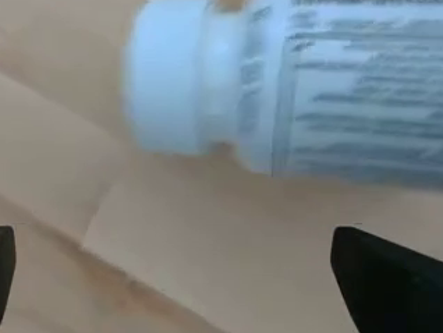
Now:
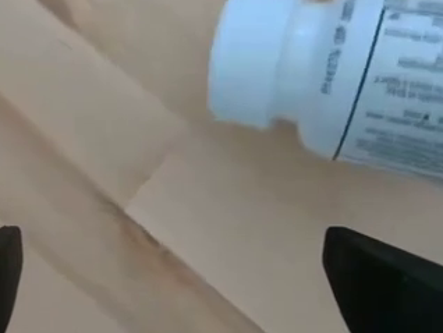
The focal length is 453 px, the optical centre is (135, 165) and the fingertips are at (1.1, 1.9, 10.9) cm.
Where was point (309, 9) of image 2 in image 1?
[222, 21]
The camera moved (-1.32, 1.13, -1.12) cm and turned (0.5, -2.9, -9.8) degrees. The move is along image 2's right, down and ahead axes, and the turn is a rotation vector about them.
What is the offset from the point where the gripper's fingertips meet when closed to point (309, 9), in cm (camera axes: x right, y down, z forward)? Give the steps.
In image 1: (222, 21)
Lens distortion: small
Corrected for the turn = (222, 21) rotated by (-0.5, 2.9, 9.8) degrees = (269, 43)
Disparity in x = 269 - 309 = -40 px
Pixels from centre = 269 - 135 = 134 px
Depth = (focal length × move right - pixels from centre × move ahead) / disparity = (453 × (-1.32) - 134 × (-1.12)) / (-40) = (-597.96 - (-150.08)) / (-40) = -447.88 / (-40) = 11.2 cm
Right of the camera = (x - centre x) × depth / focal length = (309 - 135) × 11.2 / 453 = 4.3 cm
Down from the camera = (y - centre y) × depth / focal length = (9 - 165) × 11.2 / 453 = -3.9 cm
From the fingertips = (right, down, depth) - fingertips = (4.3, -3.9, 11.2) - (1.1, 1.9, 10.9) = (3.2, -5.8, 0.3) cm
Between the fingers? no
